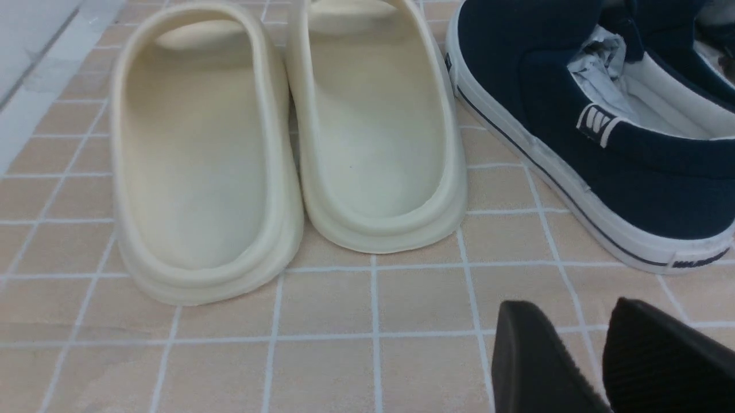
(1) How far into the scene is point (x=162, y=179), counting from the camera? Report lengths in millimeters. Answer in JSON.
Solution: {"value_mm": 297}
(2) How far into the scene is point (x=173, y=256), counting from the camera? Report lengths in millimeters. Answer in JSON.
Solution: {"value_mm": 262}
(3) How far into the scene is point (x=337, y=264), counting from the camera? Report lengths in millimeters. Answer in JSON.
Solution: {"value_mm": 274}
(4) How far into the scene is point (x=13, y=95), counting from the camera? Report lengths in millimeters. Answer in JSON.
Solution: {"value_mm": 378}
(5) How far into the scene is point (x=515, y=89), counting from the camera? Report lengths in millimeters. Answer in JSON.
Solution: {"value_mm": 312}
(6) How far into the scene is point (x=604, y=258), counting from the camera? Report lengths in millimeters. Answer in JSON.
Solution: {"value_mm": 272}
